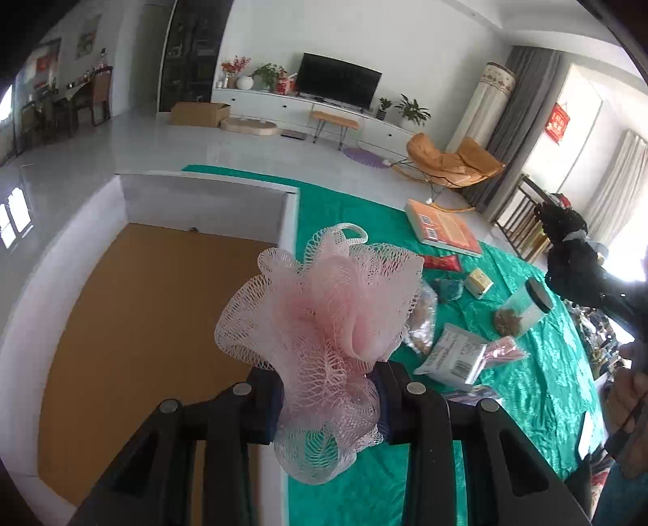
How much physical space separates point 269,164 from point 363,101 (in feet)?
4.579

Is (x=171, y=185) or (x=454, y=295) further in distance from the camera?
(x=454, y=295)

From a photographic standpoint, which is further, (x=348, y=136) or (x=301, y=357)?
(x=348, y=136)

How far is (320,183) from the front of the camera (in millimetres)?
1724

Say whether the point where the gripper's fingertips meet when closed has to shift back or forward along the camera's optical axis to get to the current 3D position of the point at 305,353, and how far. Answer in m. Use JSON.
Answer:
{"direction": "back", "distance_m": 0.034}

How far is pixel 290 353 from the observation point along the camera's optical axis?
0.096 metres

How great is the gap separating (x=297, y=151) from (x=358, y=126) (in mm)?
691

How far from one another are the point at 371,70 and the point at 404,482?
9.783 ft

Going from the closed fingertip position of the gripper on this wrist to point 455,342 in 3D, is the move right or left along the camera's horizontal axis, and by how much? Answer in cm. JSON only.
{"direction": "right", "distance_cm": 19.9}

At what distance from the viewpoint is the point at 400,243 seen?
0.505 meters

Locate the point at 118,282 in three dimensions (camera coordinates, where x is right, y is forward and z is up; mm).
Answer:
(-294, 258, -6)

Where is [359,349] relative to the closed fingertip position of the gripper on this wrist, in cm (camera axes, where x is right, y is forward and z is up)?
(1.3, -3.4, 0.6)

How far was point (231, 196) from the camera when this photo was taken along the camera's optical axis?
31.8 centimetres

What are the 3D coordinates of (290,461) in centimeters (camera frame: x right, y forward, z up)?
(-1.7, 8.7, -8.0)

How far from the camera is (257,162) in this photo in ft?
5.624

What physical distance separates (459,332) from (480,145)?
273.7 centimetres

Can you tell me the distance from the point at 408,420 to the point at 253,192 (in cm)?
32.4

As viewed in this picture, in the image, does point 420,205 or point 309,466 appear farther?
point 420,205

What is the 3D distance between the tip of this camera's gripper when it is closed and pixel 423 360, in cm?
25.5

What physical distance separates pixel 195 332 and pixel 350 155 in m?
2.386

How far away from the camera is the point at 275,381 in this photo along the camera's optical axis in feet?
0.275

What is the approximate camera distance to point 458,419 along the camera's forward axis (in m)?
0.065

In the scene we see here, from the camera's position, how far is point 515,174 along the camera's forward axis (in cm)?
183.4

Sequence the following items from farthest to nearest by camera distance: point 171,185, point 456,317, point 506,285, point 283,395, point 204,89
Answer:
1. point 204,89
2. point 506,285
3. point 456,317
4. point 171,185
5. point 283,395

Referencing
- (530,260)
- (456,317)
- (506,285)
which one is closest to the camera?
(456,317)

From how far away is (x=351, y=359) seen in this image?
0.095 m

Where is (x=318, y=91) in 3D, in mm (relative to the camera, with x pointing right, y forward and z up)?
(-107, 2128, 1996)
